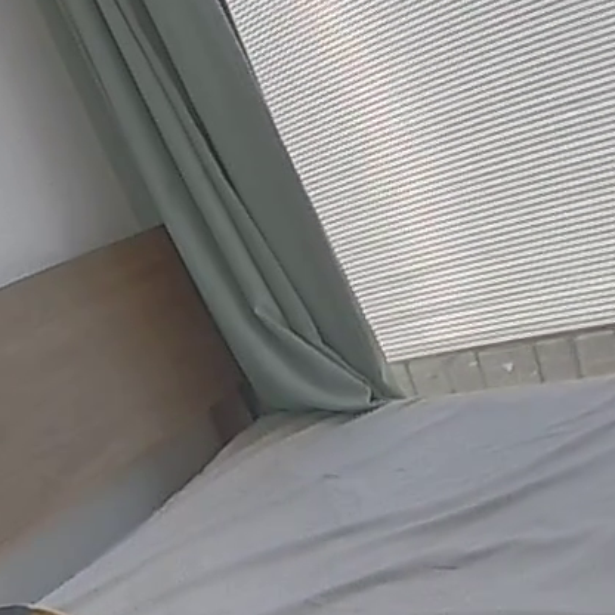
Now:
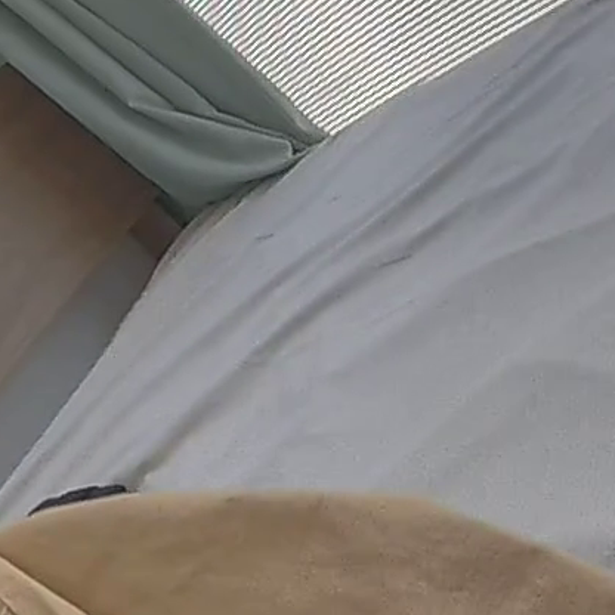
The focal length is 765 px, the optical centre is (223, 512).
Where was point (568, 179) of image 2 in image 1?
[589, 562]
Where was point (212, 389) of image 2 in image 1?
[271, 608]
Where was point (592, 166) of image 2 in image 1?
[609, 560]
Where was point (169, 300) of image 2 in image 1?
[233, 491]
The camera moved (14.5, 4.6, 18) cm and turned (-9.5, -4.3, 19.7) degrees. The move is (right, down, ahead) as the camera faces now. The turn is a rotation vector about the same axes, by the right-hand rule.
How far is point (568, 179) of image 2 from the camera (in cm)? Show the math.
Match in image 1: (589, 562)
Lens distortion: too large to triangulate
Depth ≈ 52.7 cm
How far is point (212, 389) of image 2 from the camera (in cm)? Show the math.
Match in image 1: (271, 608)
Lens distortion: small
Corrected for the turn = (271, 608) rotated by (9.5, 4.3, -19.7) degrees = (336, 452)
Shift in x = 336 - 212 = 124 px
Pixels from centre = 336 - 223 = 113 px
Depth = (focal length × move right - pixels from centre × move ahead) / shift = (765 × 14.5 - 113 × 18) / 124 = (11092.5 - 2034) / 124 = 9058.5 / 124 = 73.1 cm
